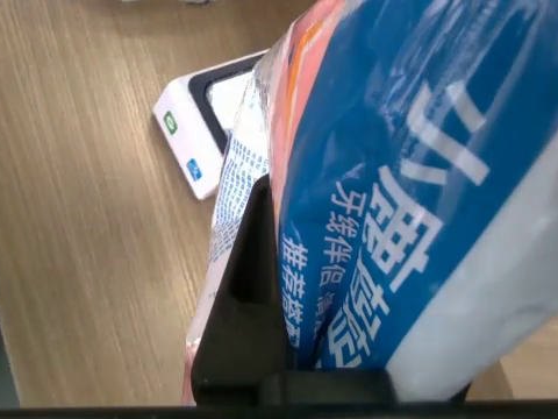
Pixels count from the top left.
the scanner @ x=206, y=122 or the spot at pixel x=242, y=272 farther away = scanner @ x=206, y=122
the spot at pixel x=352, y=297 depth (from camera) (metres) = 0.07
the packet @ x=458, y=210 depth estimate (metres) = 0.05
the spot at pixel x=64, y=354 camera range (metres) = 0.26
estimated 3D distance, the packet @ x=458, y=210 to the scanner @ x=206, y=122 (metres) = 0.26
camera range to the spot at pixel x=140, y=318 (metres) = 0.29
